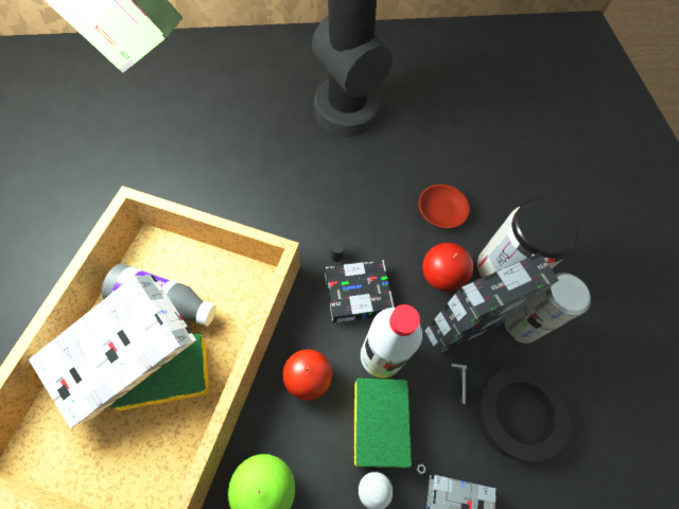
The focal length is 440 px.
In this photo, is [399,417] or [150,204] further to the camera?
[150,204]

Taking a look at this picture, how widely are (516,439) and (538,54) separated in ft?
2.42

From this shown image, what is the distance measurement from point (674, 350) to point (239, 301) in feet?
2.05

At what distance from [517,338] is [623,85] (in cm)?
59.9

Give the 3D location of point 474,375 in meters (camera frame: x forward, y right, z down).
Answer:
(0.599, 0.184, 0.165)

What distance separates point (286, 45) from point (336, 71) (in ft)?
0.87

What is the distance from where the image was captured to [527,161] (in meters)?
0.77

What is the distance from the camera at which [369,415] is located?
1.769 ft

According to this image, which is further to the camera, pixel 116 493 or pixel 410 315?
pixel 116 493

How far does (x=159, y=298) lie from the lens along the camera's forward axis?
1.635 ft

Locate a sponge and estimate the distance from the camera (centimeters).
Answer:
[382, 423], 53.6 centimeters

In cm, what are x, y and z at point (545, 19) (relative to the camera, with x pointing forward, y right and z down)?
(93.8, 43.9, -50.0)

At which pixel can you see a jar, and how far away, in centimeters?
(530, 237), 54.0 centimeters

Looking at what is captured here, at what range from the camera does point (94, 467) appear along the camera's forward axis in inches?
20.61

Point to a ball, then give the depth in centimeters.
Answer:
[376, 491], 49.6 centimeters

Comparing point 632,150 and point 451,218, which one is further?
point 632,150

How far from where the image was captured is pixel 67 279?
1.797ft

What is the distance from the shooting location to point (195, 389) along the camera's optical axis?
21.24 inches

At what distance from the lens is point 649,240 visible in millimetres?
711

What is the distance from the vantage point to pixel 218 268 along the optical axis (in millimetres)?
643

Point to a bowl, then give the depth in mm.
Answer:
(444, 206), 712 mm
